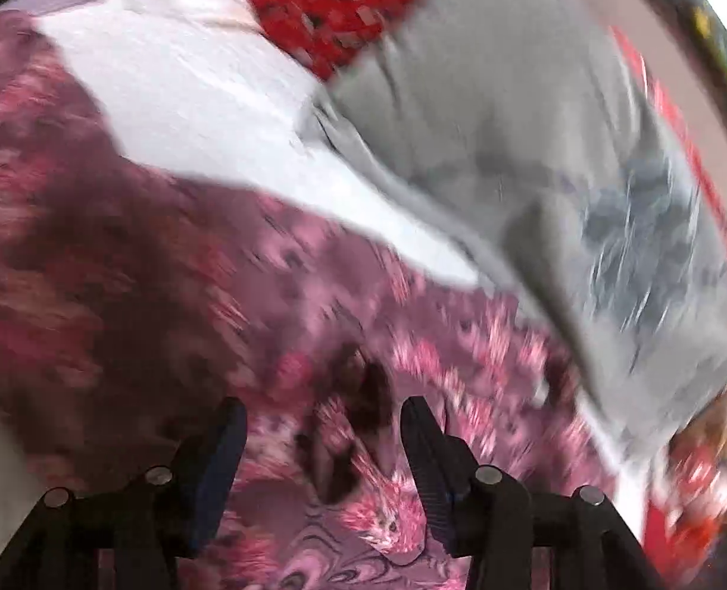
> What distance is the point at (484, 514) from the camera at? Roughly is fine.
7 centimetres
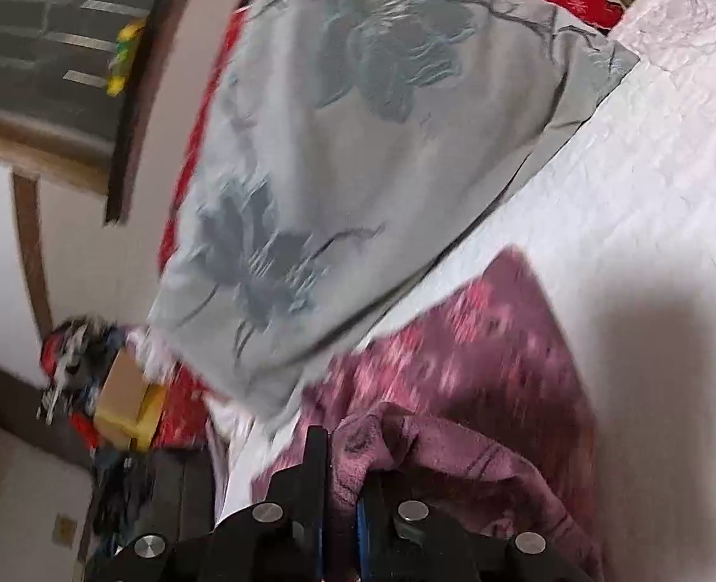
> What distance is the point at (235, 318) from the camera at? Roughly is fine.
43 centimetres
